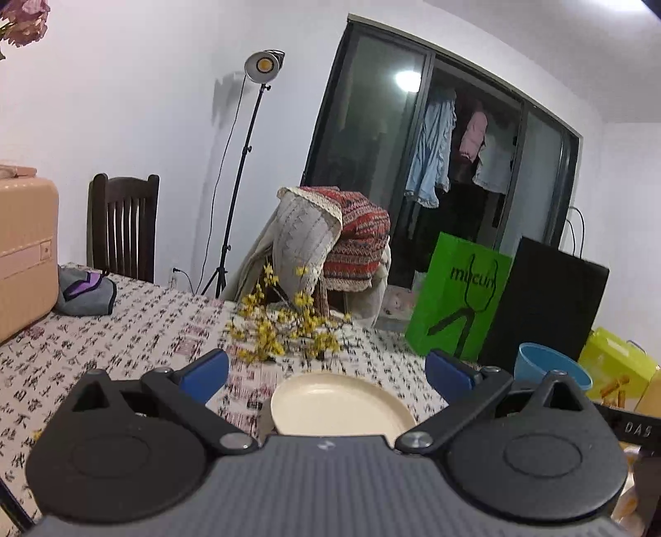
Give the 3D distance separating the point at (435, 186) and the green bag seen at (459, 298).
236.2 centimeters
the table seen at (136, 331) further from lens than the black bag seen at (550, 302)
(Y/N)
N
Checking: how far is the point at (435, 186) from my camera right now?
270.6 centimeters
